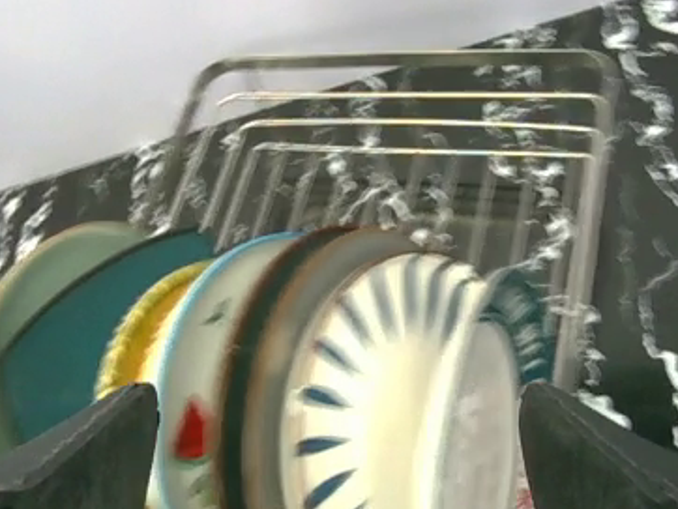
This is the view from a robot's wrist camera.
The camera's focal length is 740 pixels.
how far till the fingertips are even with the blue-rayed plate at pixel (364, 369)
A) 0.135 meters B) 0.062 meters
A) 0.135 meters
Lateral offset direction of the blue-rayed plate at pixel (364, 369) relative to the TCP: left or right?
A) right B) left
A) right
